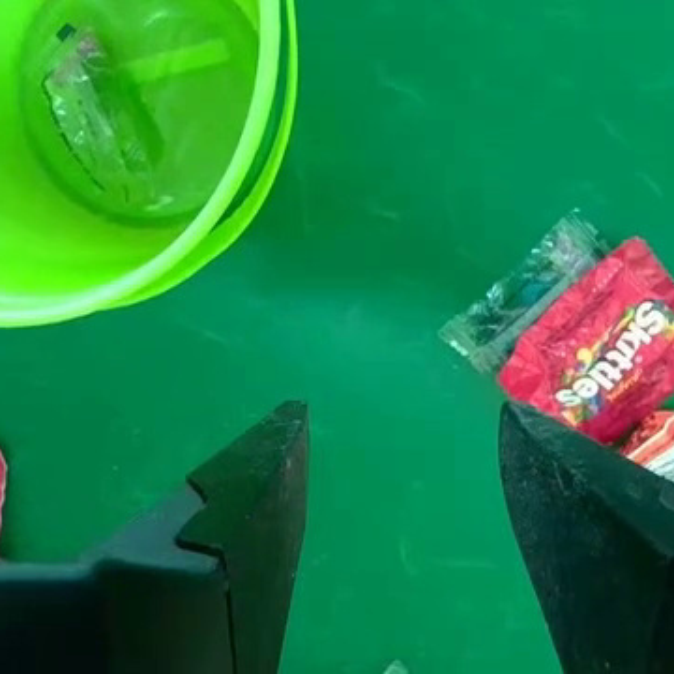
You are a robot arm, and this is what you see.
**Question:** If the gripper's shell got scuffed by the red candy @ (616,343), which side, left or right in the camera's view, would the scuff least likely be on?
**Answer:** Left.

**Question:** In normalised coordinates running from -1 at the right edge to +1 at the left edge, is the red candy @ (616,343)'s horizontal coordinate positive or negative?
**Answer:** Negative.

